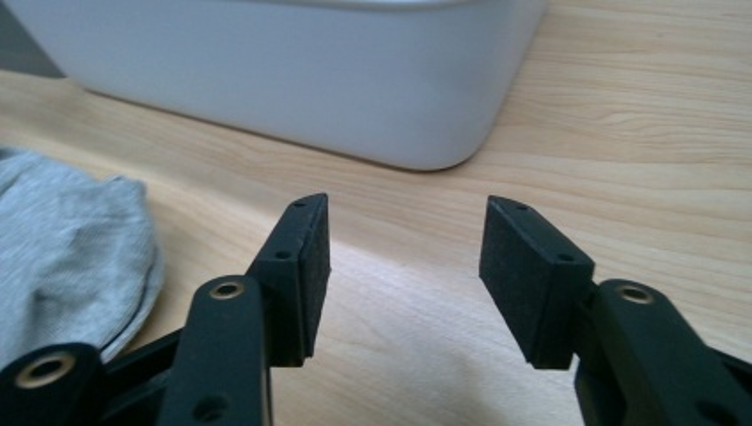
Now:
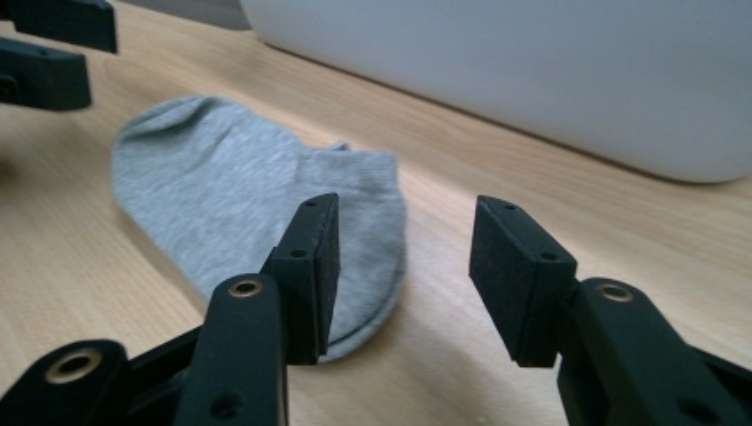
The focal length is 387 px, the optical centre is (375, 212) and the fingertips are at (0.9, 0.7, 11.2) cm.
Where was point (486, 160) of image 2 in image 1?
[270, 175]
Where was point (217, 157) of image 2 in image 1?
[2, 205]
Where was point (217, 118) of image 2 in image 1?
[4, 167]
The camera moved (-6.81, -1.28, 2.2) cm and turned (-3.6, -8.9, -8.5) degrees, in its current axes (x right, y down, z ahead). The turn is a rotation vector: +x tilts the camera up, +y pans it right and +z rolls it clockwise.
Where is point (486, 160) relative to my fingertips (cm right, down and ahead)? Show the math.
In image 1: (270, 175)
Lens distortion: small
Without the rotation = (270, 175) rotated by (3.6, 8.9, 8.5) degrees = (340, 141)
Parallax in x = 340 - 486 = -146 px
Pixels from centre = 340 - 375 = -35 px
Depth = (focal length * move right - pixels from centre * move ahead) / parallax = (387 * (-6.81) - (-35) * 2.2) / (-146) = (-2635.47 - (-77)) / (-146) = -2558.47 / (-146) = 17.5 cm
Right of the camera = (x - centre x) * depth / focal length = (486 - 375) * 17.5 / 387 = 5.0 cm
Down from the camera = (y - centre y) * depth / focal length = (160 - 212) * 17.5 / 387 = -2.4 cm
From the fingertips = (right, down, depth) - fingertips = (5.0, -2.4, 17.5) - (0.9, 0.7, 11.2) = (4.1, -3.1, 6.3) cm
Is that point where the fingertips would close? no
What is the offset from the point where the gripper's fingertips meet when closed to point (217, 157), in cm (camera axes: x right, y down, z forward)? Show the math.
In image 1: (2, 205)
Lens distortion: small
Without the rotation = (2, 205) rotated by (3.6, 8.9, 8.5) degrees = (107, 138)
Parallax in x = 107 - 217 = -110 px
Pixels from centre = 107 - 375 = -268 px
Depth = (focal length * move right - pixels from centre * move ahead) / parallax = (387 * (-6.81) - (-268) * 2.2) / (-110) = (-2635.47 - (-589.6)) / (-110) = -2045.87 / (-110) = 18.6 cm
Right of the camera = (x - centre x) * depth / focal length = (217 - 375) * 18.6 / 387 = -7.6 cm
Down from the camera = (y - centre y) * depth / focal length = (157 - 212) * 18.6 / 387 = -2.6 cm
From the fingertips = (right, down, depth) - fingertips = (-7.6, -2.6, 18.6) - (0.9, 0.7, 11.2) = (-8.5, -3.3, 7.4) cm
Is that point where the fingertips would close? no
